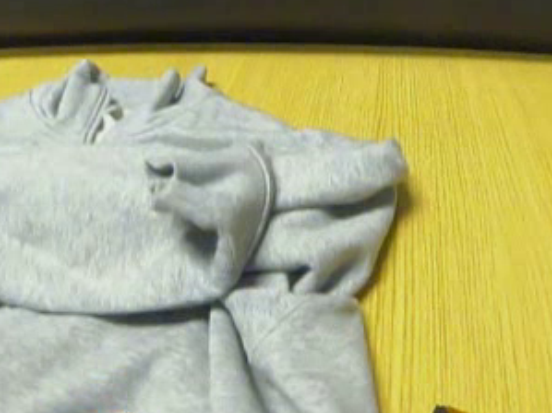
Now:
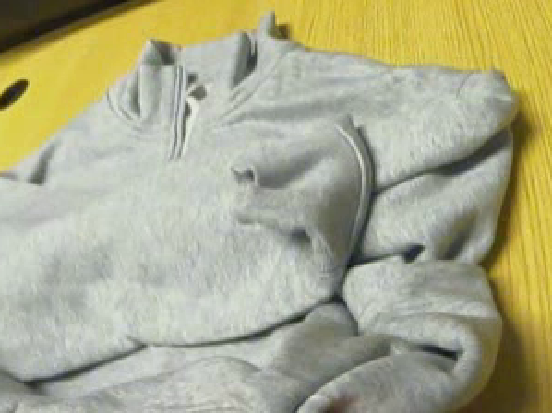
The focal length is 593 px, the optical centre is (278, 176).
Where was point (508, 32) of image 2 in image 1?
[403, 149]
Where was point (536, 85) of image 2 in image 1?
[419, 195]
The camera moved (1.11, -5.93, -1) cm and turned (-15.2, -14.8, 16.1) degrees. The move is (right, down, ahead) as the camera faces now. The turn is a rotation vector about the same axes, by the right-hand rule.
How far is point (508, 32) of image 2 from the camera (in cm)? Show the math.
Same point in image 1: (403, 149)
Lens distortion: too large to triangulate
Estimated depth: about 41.2 cm
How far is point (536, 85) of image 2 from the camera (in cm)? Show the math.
Same point in image 1: (419, 195)
Lens distortion: too large to triangulate
Estimated depth: about 36.7 cm
